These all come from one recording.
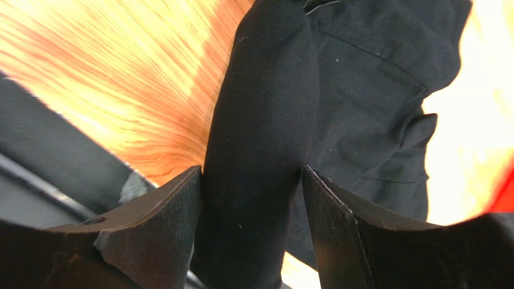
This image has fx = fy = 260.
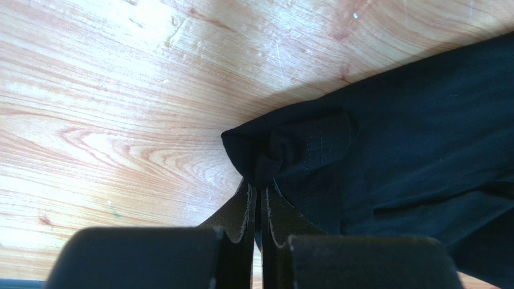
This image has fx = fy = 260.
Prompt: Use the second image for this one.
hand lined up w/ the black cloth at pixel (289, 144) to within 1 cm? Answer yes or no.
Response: no

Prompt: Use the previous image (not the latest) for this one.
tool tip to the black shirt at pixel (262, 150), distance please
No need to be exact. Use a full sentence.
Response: The distance separating the black shirt at pixel (262, 150) from the fingertips is 2 cm.

